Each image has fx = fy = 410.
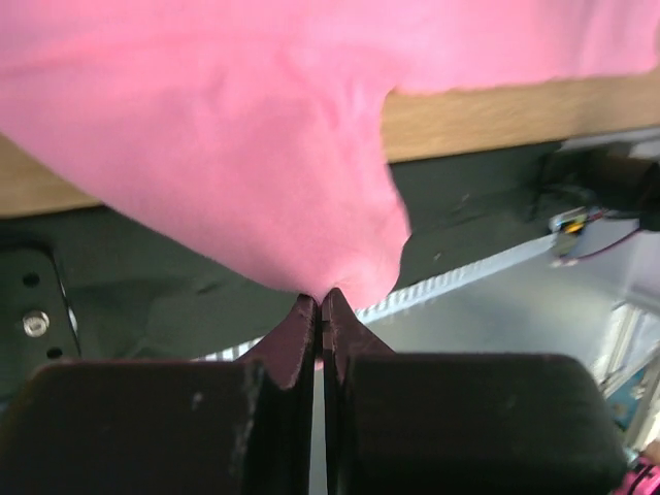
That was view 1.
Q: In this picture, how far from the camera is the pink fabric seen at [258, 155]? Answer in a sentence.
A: That's 210 mm.
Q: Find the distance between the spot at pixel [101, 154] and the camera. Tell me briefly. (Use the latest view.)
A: Approximately 176 mm.
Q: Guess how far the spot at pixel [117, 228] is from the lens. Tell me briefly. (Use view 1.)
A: About 197 mm from the camera.
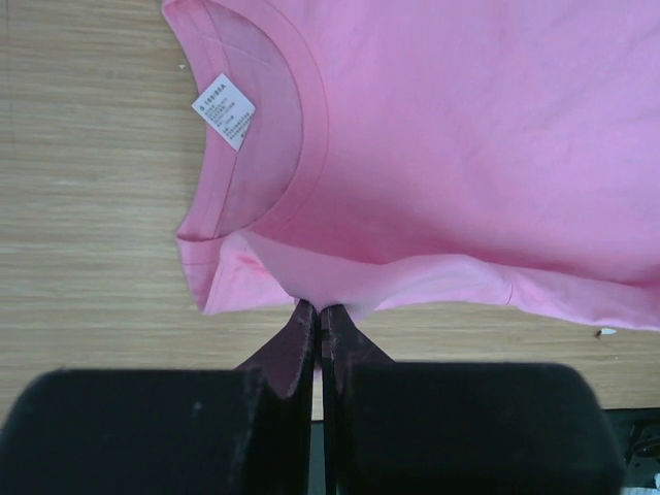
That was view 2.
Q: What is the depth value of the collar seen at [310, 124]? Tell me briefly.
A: Depth: 289 mm.
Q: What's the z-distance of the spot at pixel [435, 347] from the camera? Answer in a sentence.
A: Its depth is about 369 mm.
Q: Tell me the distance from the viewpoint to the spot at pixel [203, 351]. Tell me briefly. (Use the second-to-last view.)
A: Around 245 mm.
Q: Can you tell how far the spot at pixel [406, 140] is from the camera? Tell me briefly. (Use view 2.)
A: Depth: 301 mm.
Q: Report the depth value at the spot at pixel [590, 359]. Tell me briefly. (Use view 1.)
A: Roughly 679 mm from the viewpoint.
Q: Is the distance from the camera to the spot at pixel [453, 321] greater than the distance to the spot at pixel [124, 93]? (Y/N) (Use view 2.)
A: Y
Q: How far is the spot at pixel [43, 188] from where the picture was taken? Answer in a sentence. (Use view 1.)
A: It's about 176 mm away.
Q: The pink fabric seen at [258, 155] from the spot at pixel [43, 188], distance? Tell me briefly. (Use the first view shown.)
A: Looks like 97 mm.
